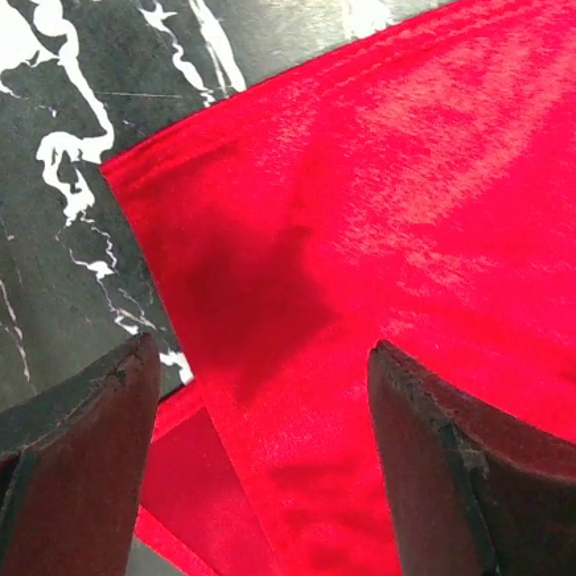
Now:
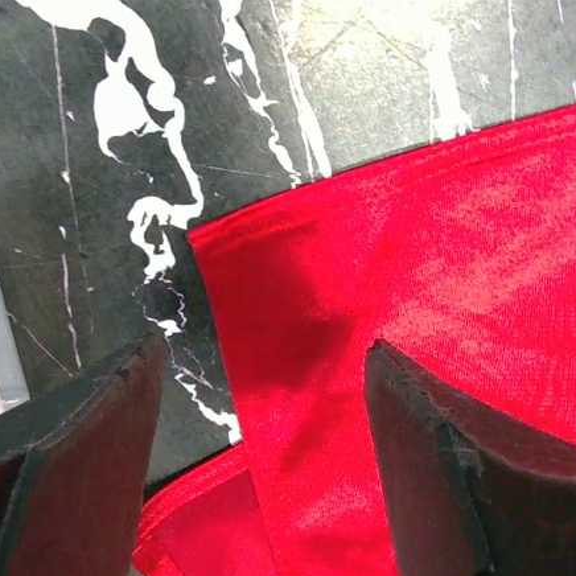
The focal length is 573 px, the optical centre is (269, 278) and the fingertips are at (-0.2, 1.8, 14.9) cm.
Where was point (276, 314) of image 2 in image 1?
[208, 245]
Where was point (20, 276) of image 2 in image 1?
out of view
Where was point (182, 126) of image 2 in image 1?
[78, 50]
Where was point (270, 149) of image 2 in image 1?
[175, 67]
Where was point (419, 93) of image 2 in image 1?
out of view
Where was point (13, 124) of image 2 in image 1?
out of view
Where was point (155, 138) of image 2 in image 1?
[50, 66]
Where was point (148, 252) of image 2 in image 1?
[65, 192]
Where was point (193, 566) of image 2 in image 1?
[165, 509]
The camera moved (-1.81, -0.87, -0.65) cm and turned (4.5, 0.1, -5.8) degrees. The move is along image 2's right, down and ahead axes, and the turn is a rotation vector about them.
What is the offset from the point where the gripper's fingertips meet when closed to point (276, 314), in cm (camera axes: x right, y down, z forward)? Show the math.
Same point in image 1: (208, 245)
Lens distortion: small
With the camera's turn undone = (208, 245) rotated by (-4.5, -0.1, 5.8) degrees = (208, 284)
Disparity in x = 208 - 276 = -68 px
Pixels from centre = 208 - 269 = -61 px
Depth = (focal length · move right - pixels from centre · move ahead) / disparity = (573 · (-1.81) - (-61) · (-0.65)) / (-68) = (-1037.13 - 39.65) / (-68) = -1076.78 / (-68) = 15.8 cm
Right of the camera = (x - centre x) · depth / focal length = (276 - 269) · 15.8 / 573 = 0.2 cm
Down from the camera = (y - centre y) · depth / focal length = (314 - 278) · 15.8 / 573 = 1.0 cm
From the fingertips = (right, down, depth) - fingertips = (0.2, 1.0, 15.8) - (-0.2, 1.8, 14.9) = (0.4, -0.8, 0.9) cm
Between the fingers? maybe
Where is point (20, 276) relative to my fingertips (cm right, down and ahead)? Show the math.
Same point in image 1: out of view, so can't triangulate
Estimated depth ≈ 15.3 cm
Right of the camera = (x - centre x) · depth / focal length = (20 - 269) · 15.3 / 573 = -6.6 cm
Down from the camera = (y - centre y) · depth / focal length = (276 - 278) · 15.3 / 573 = -0.1 cm
From the fingertips = (right, down, depth) - fingertips = (-6.6, -0.1, 15.3) - (-0.2, 1.8, 14.9) = (-6.4, -1.9, 0.4) cm
Between the fingers? no
